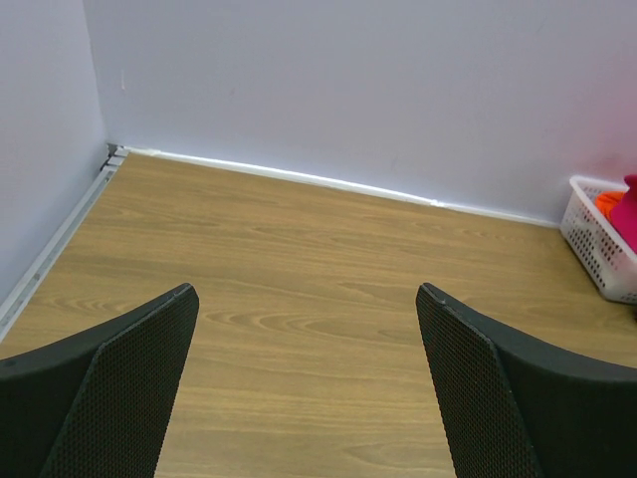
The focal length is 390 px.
Nearer to camera: pixel (318, 345), or pixel (574, 96)? -> pixel (318, 345)
As seen in the photo, which lies farther from the camera: pixel (344, 28) or pixel (47, 82)? -> pixel (344, 28)
How far does the camera sit from pixel (612, 37)? -> 58.2 centimeters
Find the real distance, not the image one, between pixel (318, 345) and pixel (308, 160). -> 37.2 centimeters
How far back from the lens is pixel (324, 308)? -> 51.1 centimeters
